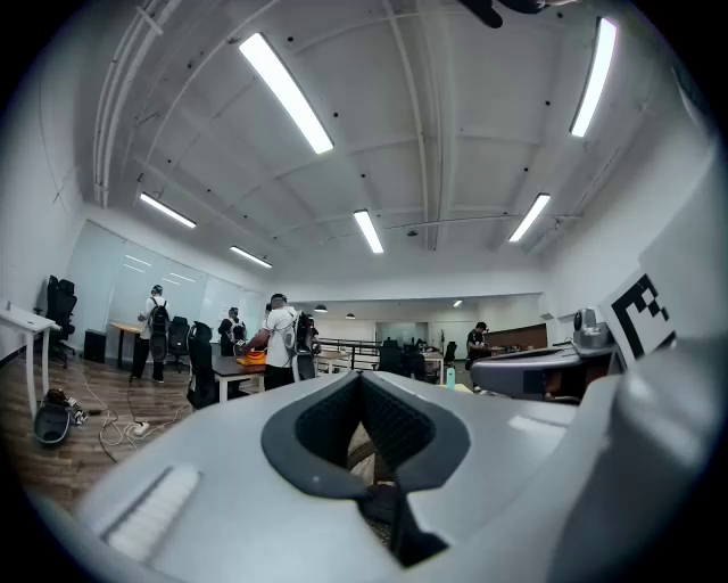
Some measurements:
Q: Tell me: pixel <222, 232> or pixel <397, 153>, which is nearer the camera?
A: Pixel <397, 153>.
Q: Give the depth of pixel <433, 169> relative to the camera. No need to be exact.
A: 8 ft.
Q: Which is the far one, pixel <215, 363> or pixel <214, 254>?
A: Pixel <214, 254>.
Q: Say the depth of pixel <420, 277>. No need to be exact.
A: 14 ft.
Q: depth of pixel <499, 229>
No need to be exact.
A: 11 ft.
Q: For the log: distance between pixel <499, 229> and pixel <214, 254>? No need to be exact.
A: 24 ft.
